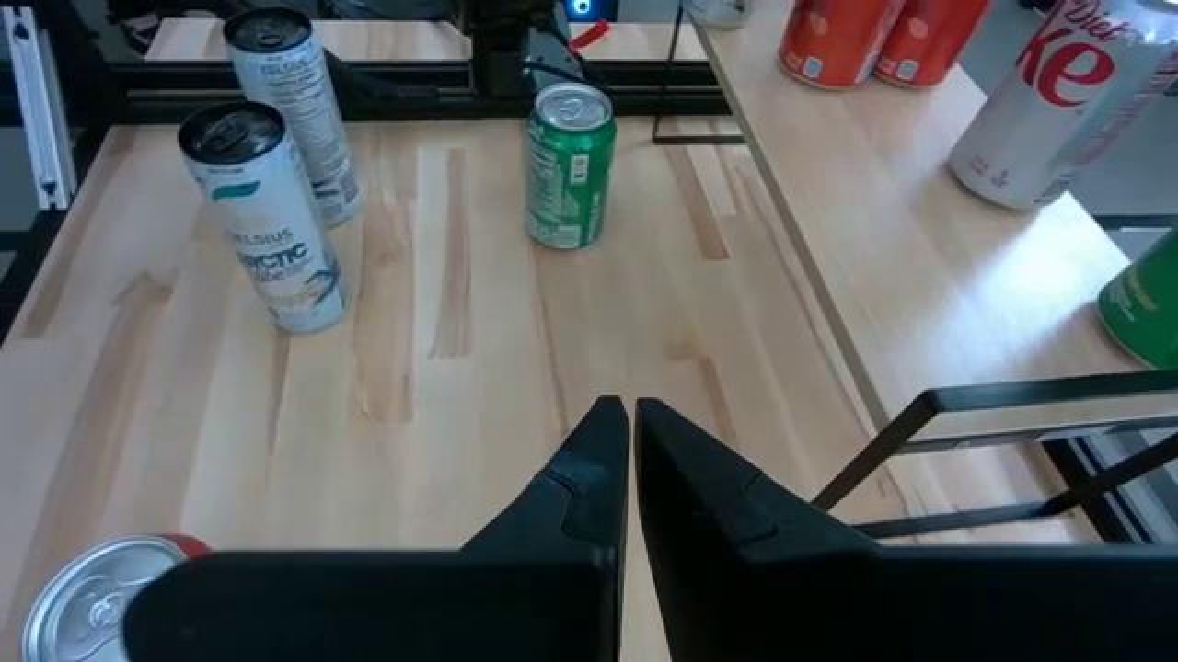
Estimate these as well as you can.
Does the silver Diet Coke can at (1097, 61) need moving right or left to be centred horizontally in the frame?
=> left
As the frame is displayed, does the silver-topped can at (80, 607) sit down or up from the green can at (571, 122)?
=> down
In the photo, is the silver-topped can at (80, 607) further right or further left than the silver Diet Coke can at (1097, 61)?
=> left
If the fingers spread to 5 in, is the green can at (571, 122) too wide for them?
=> no
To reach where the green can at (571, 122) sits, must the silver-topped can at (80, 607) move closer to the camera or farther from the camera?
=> farther
